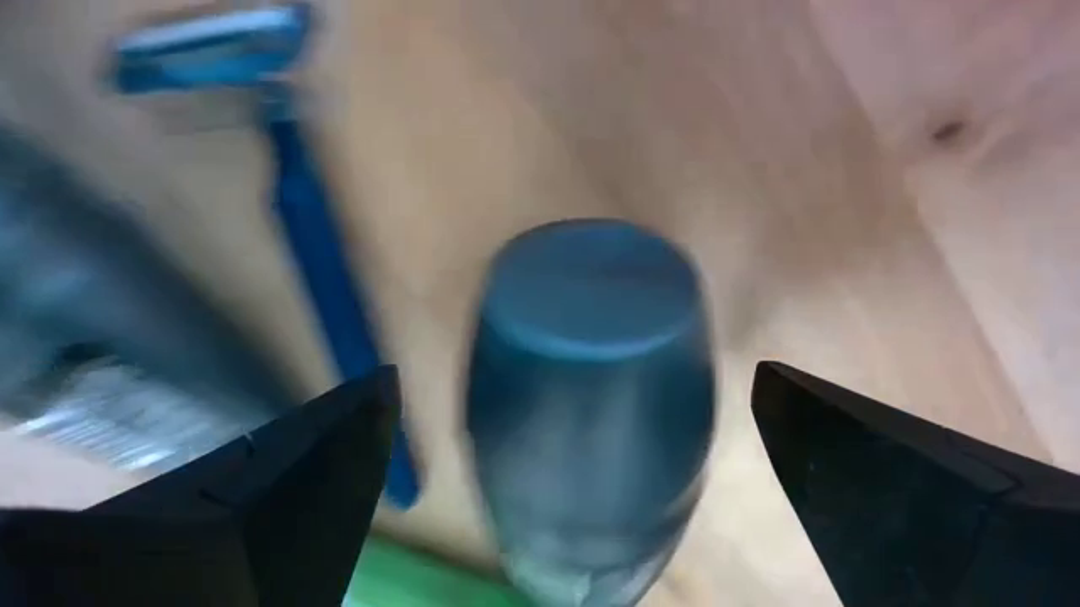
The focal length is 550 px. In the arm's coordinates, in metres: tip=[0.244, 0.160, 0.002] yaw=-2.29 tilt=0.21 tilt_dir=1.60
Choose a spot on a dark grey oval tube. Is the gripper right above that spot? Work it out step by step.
Dark grey oval tube: pixel (591, 368)
Going straight down, the gripper lands at: (591, 395)
Error right in the image ≈ 0.000 m
Error up in the image ≈ 0.017 m
Image right, in the arm's axes = (cos(yaw), sin(yaw)) = (cos(-2.29), sin(-2.29)) = (-0.659, -0.752)
Image up, in the arm's axes = (-sin(yaw), cos(yaw)) = (0.752, -0.659)
Move = error right · image right + error up · image up = 0.000 · (-0.659, -0.752) + 0.017 · (0.752, -0.659) = (0.013, -0.011) m
Target = tip + move = (0.244, 0.160) + (0.013, -0.011) = (0.257, 0.149) m
Length of the move = √(0.013² + (-0.011)²) = 0.017 m
Lined up (within 0.02 m)? 0.017 < 0.02, so yes
